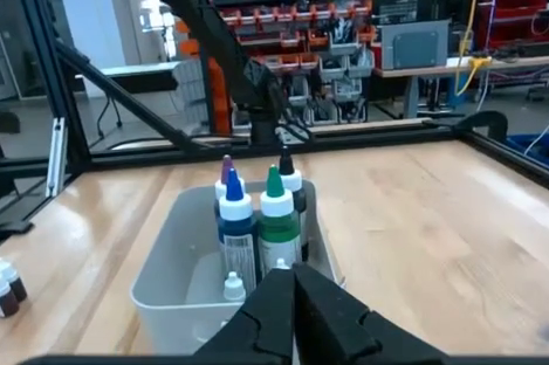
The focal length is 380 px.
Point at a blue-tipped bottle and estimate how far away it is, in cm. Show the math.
Position in the image: (238, 224)
Edges: (220, 233), (257, 229)
Size in the image = √((257 − 220)² + (233 − 229)²) = 37 px
Physical size ≈ 3.1 cm
Distance = focal length × physical size / size in the image = 380 × 3.1 / 37 = 31.8 cm
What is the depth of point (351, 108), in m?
2.25
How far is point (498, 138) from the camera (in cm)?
69.9
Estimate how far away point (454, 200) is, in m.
0.49
